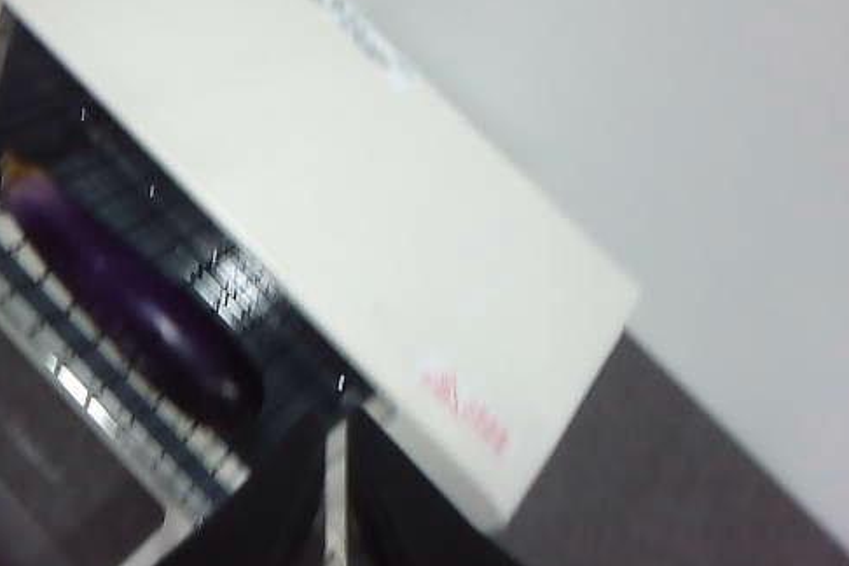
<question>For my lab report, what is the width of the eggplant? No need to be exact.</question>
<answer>around 45mm</answer>
